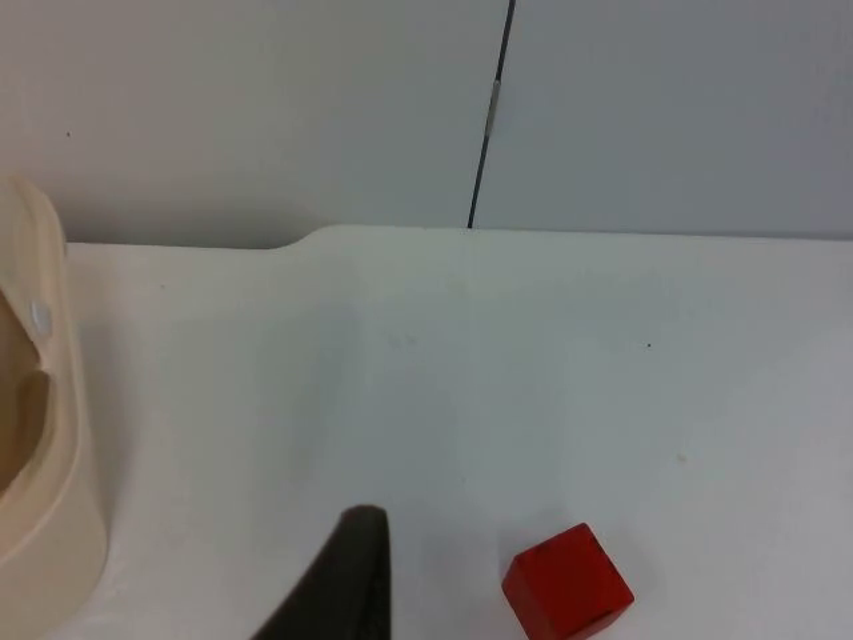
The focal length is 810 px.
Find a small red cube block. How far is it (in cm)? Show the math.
Position in the image: (568, 584)
Endpoints: (516, 615), (612, 562)
Apparent size = sqrt((612 - 516)**2 + (615 - 562)**2) = 110 px
Physical size ~ 6.6 cm
Depth = focal length * physical size / apparent size = 810 * 6.6 / 110 = 48.6 cm
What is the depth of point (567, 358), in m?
0.607
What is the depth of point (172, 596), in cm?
47.9
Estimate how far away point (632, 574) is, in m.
0.512
